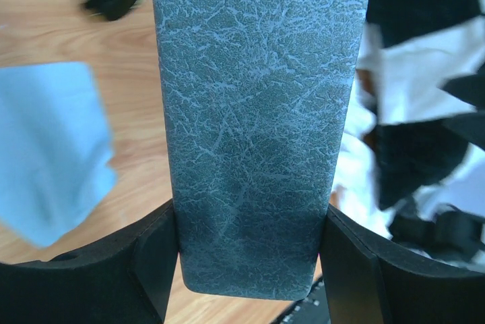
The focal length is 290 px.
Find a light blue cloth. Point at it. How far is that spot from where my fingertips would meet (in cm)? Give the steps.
Where the fingertips would meet: at (251, 201), depth ≈ 14.9 cm
Light blue cloth: at (40, 178), depth ≈ 23.6 cm
Forward = object depth − fingertip depth = 23.6 − 14.9 = 8.7 cm
Right of the fingertips ≈ -17.4 cm
Down from the fingertips ≈ -0.7 cm
Total distance = √(forward² + right² + down²) = √(8.7² + (-17.4)² + (-0.7)²) = 19.5 cm
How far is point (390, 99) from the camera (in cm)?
47.1
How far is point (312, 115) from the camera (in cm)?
9.6
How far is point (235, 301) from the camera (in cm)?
35.5
